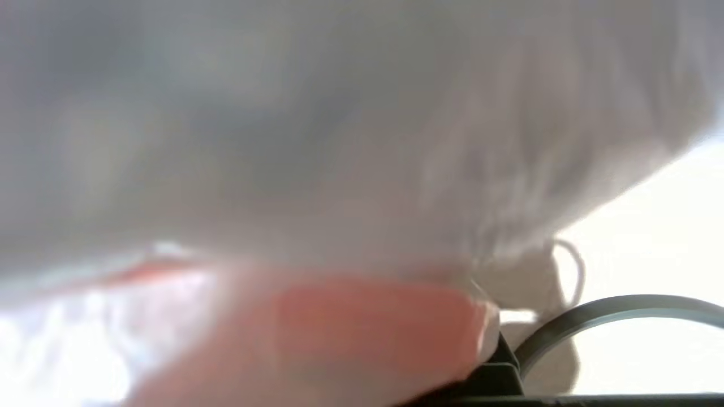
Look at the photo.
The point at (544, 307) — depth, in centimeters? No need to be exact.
32 cm
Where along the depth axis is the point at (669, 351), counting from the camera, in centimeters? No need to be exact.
31 cm
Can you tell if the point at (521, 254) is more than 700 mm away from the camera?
No
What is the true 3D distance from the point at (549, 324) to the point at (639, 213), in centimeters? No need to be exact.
12 cm
